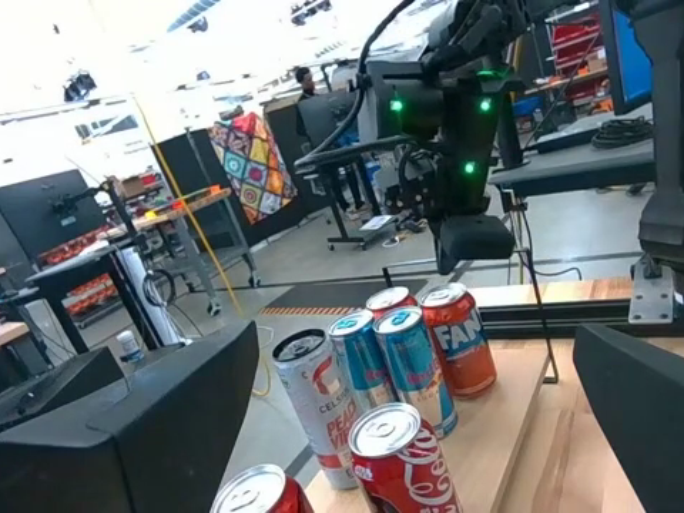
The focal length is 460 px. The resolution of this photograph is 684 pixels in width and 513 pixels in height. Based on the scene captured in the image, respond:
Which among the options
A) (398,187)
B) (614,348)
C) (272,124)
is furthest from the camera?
(272,124)

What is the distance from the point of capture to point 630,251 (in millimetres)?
2637

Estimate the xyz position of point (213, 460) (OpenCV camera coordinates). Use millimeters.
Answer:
(-23, 37, 86)

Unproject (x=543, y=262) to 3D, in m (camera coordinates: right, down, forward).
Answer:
(1.316, 0.041, 2.915)

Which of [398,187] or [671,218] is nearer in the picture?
[398,187]

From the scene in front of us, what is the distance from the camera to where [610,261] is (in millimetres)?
2613

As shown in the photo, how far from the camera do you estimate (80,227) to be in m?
3.072

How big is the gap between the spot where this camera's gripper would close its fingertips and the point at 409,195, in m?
0.334

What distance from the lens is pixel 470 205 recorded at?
442mm

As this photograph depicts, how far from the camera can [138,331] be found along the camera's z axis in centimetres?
349.4

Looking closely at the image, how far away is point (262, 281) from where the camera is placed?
468.6cm

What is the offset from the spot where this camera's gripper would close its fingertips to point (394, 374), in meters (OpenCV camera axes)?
(0.035, 0.099, 0.357)

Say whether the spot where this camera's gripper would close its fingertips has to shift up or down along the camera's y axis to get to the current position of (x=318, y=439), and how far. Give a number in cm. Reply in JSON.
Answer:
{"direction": "down", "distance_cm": 15.3}

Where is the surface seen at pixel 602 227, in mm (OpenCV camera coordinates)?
(1824, -206, 3097)

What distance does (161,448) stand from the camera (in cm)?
7.0

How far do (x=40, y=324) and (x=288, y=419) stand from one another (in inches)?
80.55

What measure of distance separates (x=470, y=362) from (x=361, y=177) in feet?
14.520

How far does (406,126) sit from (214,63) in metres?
6.036

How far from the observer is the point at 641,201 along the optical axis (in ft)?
10.707

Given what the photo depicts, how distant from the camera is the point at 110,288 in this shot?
5150mm

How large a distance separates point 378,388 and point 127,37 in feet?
19.994

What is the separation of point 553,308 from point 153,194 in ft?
17.505

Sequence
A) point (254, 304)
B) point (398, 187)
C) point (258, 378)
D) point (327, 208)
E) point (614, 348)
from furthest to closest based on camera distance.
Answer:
point (327, 208) > point (254, 304) > point (258, 378) > point (398, 187) > point (614, 348)

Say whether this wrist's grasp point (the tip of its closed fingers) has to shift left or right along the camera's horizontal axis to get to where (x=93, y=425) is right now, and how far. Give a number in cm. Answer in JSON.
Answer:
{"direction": "left", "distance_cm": 5.1}

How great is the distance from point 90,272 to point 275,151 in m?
3.582

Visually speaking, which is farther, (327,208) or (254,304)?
(327,208)
